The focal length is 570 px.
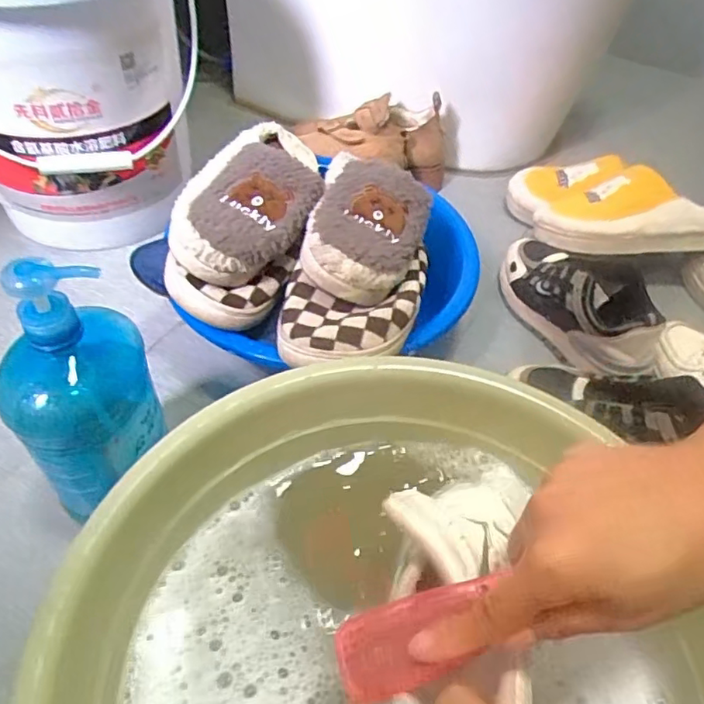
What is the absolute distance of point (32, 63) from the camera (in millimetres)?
575

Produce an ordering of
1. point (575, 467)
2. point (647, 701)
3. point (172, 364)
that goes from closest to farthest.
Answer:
1. point (575, 467)
2. point (647, 701)
3. point (172, 364)

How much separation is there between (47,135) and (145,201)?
132 millimetres

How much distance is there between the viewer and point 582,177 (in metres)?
0.78

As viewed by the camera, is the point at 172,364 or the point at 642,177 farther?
the point at 642,177

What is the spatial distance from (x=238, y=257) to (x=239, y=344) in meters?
0.08

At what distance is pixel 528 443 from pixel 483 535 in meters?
0.09

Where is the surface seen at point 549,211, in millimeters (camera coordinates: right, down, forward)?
(255, -182, 739)

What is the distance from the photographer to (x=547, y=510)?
26.4 centimetres

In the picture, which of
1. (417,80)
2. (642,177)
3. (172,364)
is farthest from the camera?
(417,80)

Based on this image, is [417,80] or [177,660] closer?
[177,660]

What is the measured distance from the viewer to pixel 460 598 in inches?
11.73

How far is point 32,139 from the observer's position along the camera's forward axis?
0.63 meters

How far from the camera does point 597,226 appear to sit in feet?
2.30

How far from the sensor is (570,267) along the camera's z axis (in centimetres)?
65.4

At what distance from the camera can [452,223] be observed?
2.094ft

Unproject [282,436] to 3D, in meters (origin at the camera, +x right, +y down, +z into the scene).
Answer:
(-0.054, 0.066, 0.444)

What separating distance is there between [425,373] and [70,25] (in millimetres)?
482

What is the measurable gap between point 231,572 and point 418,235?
34.3cm

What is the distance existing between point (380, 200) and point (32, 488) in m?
0.42

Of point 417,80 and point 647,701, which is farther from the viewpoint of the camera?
point 417,80

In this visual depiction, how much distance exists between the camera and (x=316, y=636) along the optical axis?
38.9 centimetres

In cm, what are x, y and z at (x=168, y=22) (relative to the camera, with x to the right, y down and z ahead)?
(-20.4, -36.6, 63.5)
